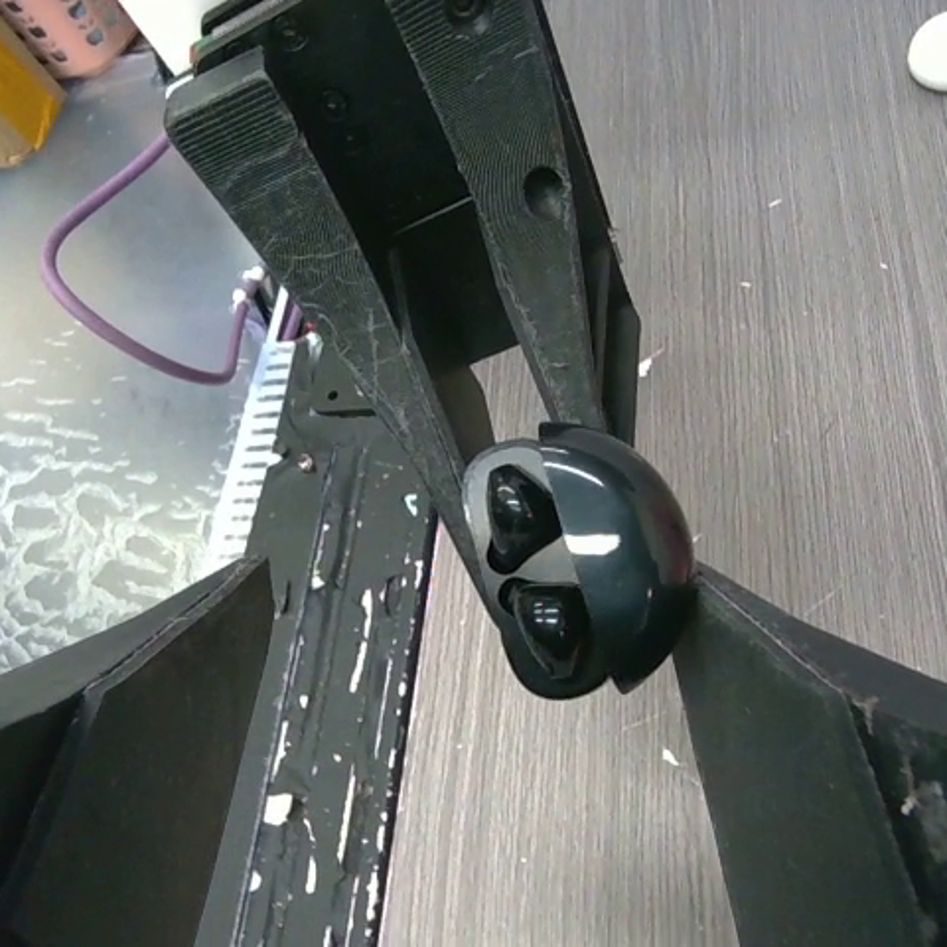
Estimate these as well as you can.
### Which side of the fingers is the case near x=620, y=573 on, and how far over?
right by 2.4 centimetres

